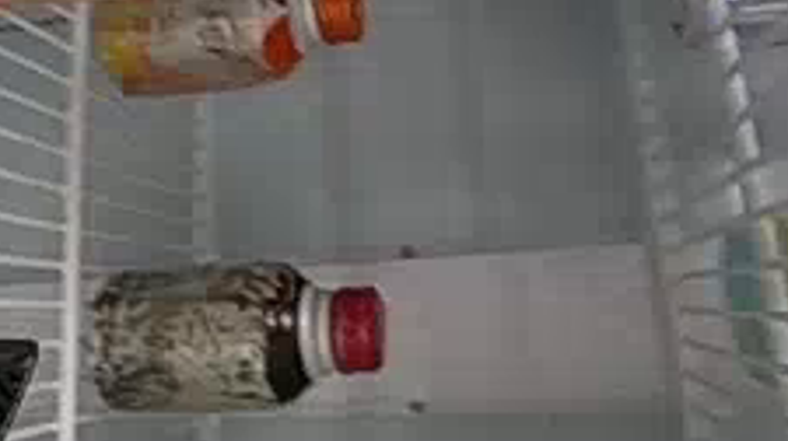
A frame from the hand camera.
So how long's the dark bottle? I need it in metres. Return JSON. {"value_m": 0.12}
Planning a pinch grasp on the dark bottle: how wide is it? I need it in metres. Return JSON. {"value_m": 0.06}
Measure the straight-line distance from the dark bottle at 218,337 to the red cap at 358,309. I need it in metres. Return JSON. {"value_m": 0.06}
